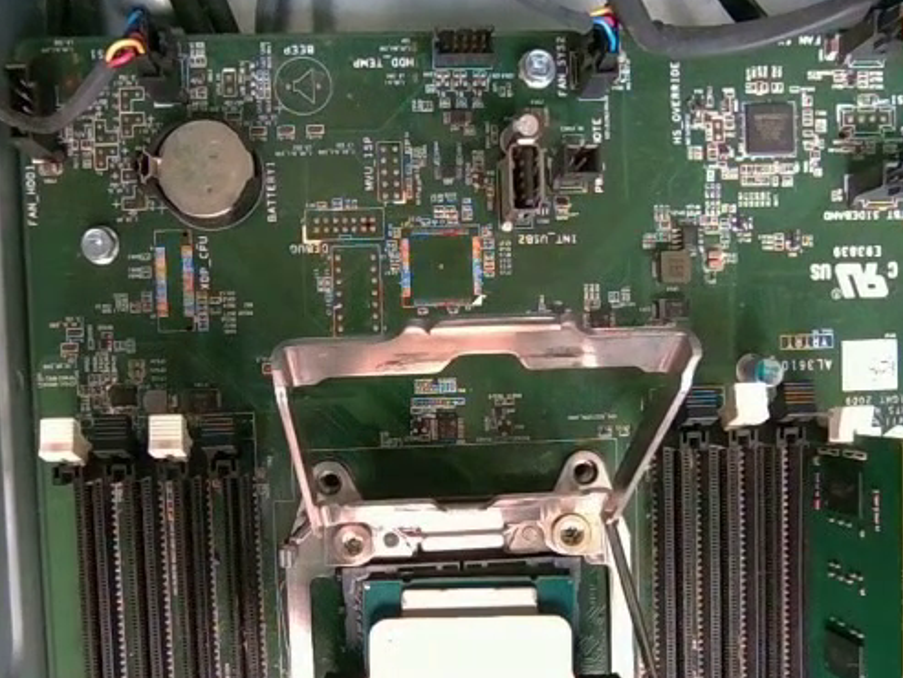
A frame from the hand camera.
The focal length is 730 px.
I'm curious how wide the small white sticker at 865,360 is. Answer in mm.
13
Any idea how far the board at 715,226 is from the small white sticker at 865,360, in mm?
46
What's the z-distance of the board at 715,226 from the camera, in mm?
160
